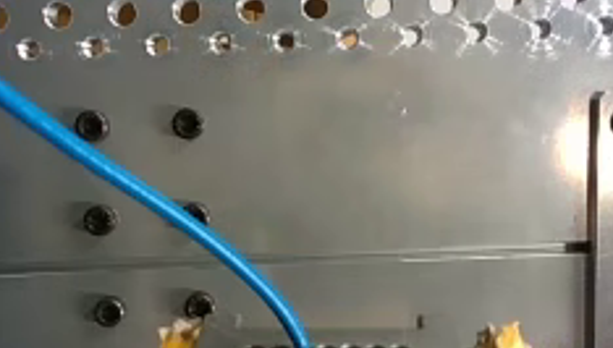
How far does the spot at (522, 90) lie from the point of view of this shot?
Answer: 253 millimeters
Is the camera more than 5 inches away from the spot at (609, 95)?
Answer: yes
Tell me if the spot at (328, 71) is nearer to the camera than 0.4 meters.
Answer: yes
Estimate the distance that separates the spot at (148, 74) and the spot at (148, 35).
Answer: 12 millimeters
